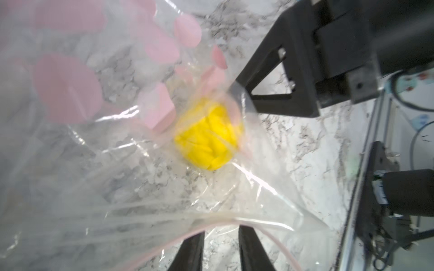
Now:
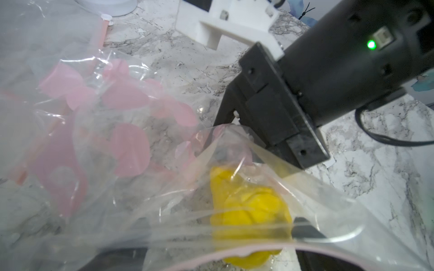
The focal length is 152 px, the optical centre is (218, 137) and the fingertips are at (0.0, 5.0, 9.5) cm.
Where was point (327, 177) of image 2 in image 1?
[285, 137]
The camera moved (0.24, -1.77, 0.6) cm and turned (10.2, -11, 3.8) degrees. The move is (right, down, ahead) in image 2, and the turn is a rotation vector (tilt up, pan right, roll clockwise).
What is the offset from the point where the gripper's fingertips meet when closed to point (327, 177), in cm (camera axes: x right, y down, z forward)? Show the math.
Same point in image 1: (285, 137)
Lens distortion: small, but non-square pixels can throw off triangulation
Estimated depth ≈ 19.3 cm
Right of the camera ≈ 13.8 cm
Down from the camera ≈ 4.6 cm
From the fingertips = (right, down, depth) - fingertips = (13.8, 4.6, 19.3) - (0.0, 5.0, 9.5) = (13.8, -0.4, 9.8) cm
Between the fingers? no
